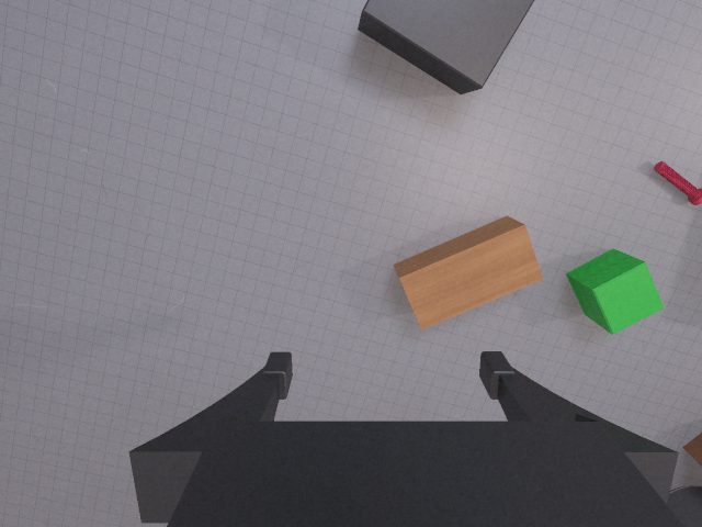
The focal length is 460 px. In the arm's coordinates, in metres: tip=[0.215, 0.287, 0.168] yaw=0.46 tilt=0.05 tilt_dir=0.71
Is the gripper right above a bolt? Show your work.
Bolt: at (680, 182)
Going straight down, the gripper lands at: (366, 278)
Offset right in the image ≈ 0.175 m
Offset up in the image ≈ 0.054 m
Image right, in the arm's axes = (cos(yaw), sin(yaw)) = (cos(0.46), sin(0.46)) = (0.896, 0.444)
Image up, in the arm's axes = (-sin(yaw), cos(yaw)) = (-0.444, 0.896)
Move = offset right × image right + offset up × image up = 0.175 × (0.896, 0.444) + 0.054 × (-0.444, 0.896) = (0.133, 0.126) m
Target = tip + move = (0.215, 0.287) + (0.133, 0.126) = (0.348, 0.413) m
Distance to move = √(0.133² + 0.126²) = 0.183 m
Lined up (within 0.02 m)? 0.183 ≥ 0.02, so no
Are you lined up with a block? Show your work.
Block: at (468, 270)
Going straight down, the gripper lands at: (366, 278)
Offset right in the image ≈ 0.054 m
Offset up in the image ≈ 0.011 m
Image right, in the arm's axes = (cos(yaw), sin(yaw)) = (cos(0.46), sin(0.46)) = (0.896, 0.444)
Image up, in the arm's axes = (-sin(yaw), cos(yaw)) = (-0.444, 0.896)
Move = offset right × image right + offset up × image up = 0.054 × (0.896, 0.444) + 0.011 × (-0.444, 0.896) = (0.044, 0.034) m
Target = tip + move = (0.215, 0.287) + (0.044, 0.034) = (0.259, 0.321) m
Distance to move = √(0.044² + 0.034²) = 0.056 m
Lined up (within 0.02 m)? 0.056 ≥ 0.02, so no
